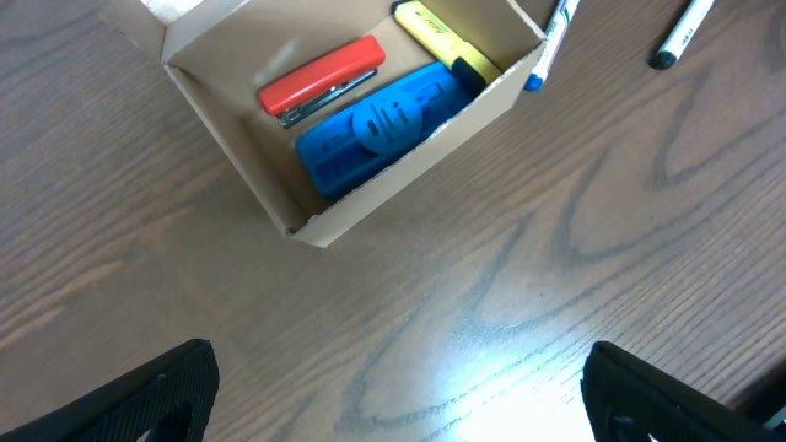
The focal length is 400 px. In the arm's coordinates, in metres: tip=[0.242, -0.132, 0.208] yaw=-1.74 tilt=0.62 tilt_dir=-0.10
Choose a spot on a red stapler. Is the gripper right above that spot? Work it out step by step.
Red stapler: pixel (326, 79)
Going straight down, the gripper lands at: (407, 310)
Gap right in the image ≈ -0.062 m
Gap up in the image ≈ 0.174 m
Image right, in the arm's axes = (cos(yaw), sin(yaw)) = (cos(-1.74), sin(-1.74)) = (-0.168, -0.986)
Image up, in the arm's axes = (-sin(yaw), cos(yaw)) = (0.986, -0.168)
Move = gap right · image right + gap up · image up = -0.062 · (-0.168, -0.986) + 0.174 · (0.986, -0.168) = (0.182, 0.032) m
New position = tip + move = (0.242, -0.132) + (0.182, 0.032) = (0.424, -0.100) m
Distance to move = √(0.182² + 0.032²) = 0.185 m
Lined up (within 0.02 m)? 0.185 ≥ 0.02, so no
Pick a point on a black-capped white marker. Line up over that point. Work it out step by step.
Black-capped white marker: pixel (683, 32)
Going straight down, the gripper lands at: (407, 310)
Gap right in the image ≈ 0.217 m
Gap up in the image ≈ 0.219 m
Image right, in the arm's axes = (cos(yaw), sin(yaw)) = (cos(-1.74), sin(-1.74)) = (-0.168, -0.986)
Image up, in the arm's axes = (-sin(yaw), cos(yaw)) = (0.986, -0.168)
Move = gap right · image right + gap up · image up = 0.217 · (-0.168, -0.986) + 0.219 · (0.986, -0.168) = (0.179, -0.251) m
New position = tip + move = (0.242, -0.132) + (0.179, -0.251) = (0.421, -0.383) m
Distance to move = √(0.179² + (-0.251)²) = 0.308 m
Lined up already (within 0.02 m)? 0.308 ≥ 0.02, so no
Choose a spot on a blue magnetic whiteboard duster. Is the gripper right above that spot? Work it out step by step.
Blue magnetic whiteboard duster: pixel (381, 128)
Going straight down, the gripper lands at: (407, 310)
Gap right in the image ≈ -0.020 m
Gap up in the image ≈ 0.137 m
Image right, in the arm's axes = (cos(yaw), sin(yaw)) = (cos(-1.74), sin(-1.74)) = (-0.168, -0.986)
Image up, in the arm's axes = (-sin(yaw), cos(yaw)) = (0.986, -0.168)
Move = gap right · image right + gap up · image up = -0.020 · (-0.168, -0.986) + 0.137 · (0.986, -0.168) = (0.138, -0.003) m
New position = tip + move = (0.242, -0.132) + (0.138, -0.003) = (0.380, -0.135) m
Distance to move = √(0.138² + (-0.003)²) = 0.138 m
Lined up (within 0.02 m)? 0.138 ≥ 0.02, so no
